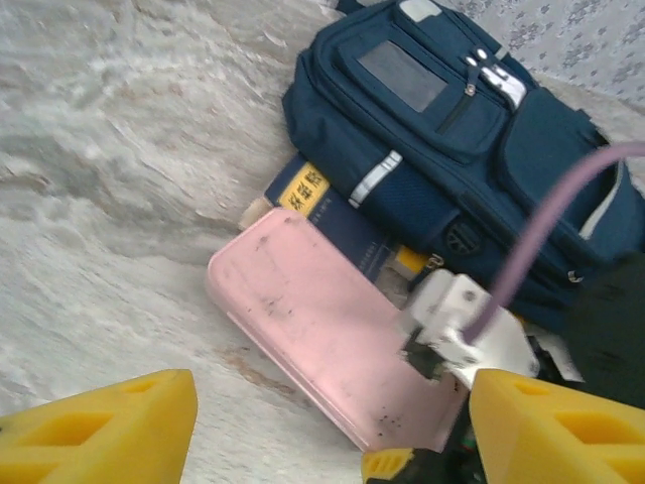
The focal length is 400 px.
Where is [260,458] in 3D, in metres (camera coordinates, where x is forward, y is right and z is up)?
(0.281, -0.048, -0.154)

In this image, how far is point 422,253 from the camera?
373 mm

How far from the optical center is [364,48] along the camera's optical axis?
0.388 meters

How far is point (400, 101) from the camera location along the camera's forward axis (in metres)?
0.365

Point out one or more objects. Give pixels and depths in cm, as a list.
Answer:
- dark blue book (307, 192): 38.1 cm
- pink case (323, 323): 28.2 cm

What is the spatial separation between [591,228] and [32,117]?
508mm

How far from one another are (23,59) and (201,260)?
0.258 m

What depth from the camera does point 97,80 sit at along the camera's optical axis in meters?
0.379

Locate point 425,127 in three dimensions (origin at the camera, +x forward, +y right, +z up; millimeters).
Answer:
(355, 88, 103)

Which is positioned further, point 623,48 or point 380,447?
point 623,48

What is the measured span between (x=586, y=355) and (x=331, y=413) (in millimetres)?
169

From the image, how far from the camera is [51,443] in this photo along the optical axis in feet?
0.218

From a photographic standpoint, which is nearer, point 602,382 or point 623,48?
point 602,382

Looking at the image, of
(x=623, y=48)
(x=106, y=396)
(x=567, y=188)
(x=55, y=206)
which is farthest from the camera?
(x=623, y=48)

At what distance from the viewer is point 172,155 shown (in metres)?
0.369

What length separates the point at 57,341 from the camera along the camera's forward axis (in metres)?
0.274

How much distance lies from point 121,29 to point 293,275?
34.2cm

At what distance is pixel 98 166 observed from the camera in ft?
1.117
